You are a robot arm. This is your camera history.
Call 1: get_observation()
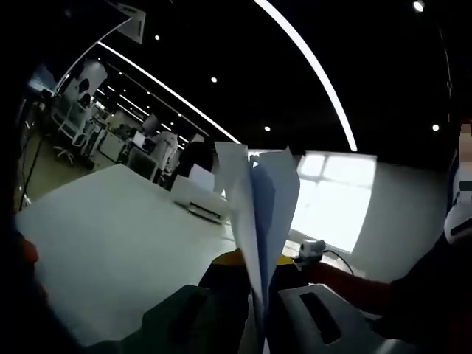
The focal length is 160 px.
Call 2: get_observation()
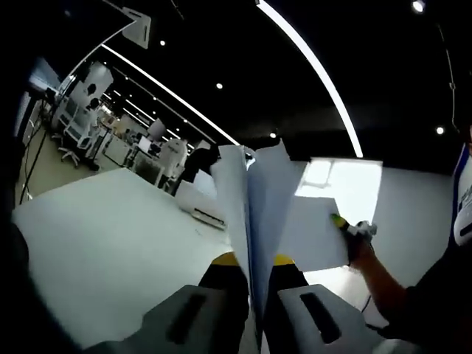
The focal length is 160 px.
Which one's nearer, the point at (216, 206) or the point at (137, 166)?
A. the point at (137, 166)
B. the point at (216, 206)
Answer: B
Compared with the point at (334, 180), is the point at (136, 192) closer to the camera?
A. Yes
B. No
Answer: A
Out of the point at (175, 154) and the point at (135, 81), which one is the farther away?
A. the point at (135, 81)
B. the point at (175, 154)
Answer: A
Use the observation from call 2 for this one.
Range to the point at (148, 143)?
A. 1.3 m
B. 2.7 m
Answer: B
